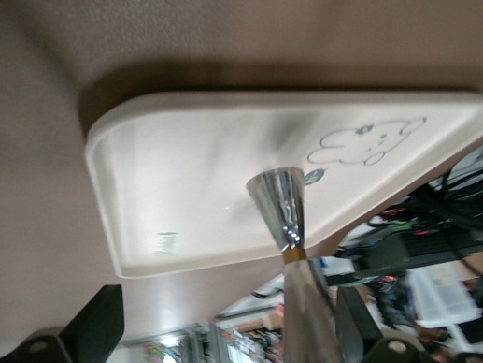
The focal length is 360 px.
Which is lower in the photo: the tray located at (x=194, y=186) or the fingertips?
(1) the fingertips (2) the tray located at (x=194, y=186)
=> 1
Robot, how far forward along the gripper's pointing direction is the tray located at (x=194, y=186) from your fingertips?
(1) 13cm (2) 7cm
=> 2
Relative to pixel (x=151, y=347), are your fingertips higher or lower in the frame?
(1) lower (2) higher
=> 2
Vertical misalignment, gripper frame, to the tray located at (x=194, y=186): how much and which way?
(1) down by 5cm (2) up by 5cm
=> 2
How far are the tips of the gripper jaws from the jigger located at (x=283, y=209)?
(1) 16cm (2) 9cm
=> 2
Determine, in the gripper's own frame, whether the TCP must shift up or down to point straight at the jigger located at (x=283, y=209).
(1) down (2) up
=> 2
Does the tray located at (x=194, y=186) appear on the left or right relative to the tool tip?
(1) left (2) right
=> 1
